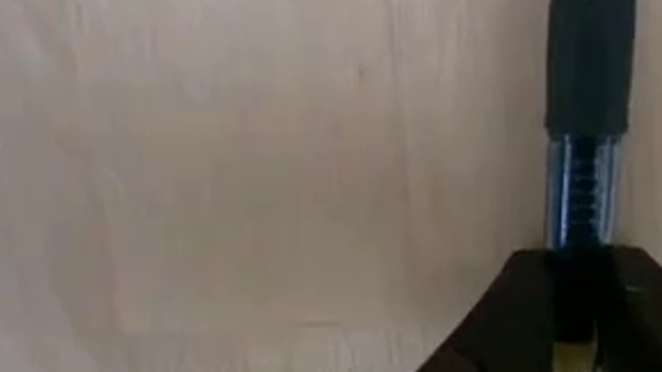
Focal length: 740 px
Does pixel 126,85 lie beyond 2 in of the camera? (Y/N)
Y
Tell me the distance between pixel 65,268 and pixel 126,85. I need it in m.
0.028 m
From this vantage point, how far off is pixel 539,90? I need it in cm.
9.2 cm
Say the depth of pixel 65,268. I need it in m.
0.114 m
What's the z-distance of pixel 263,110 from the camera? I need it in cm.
10.1 cm
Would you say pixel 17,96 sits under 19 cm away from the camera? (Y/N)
Y
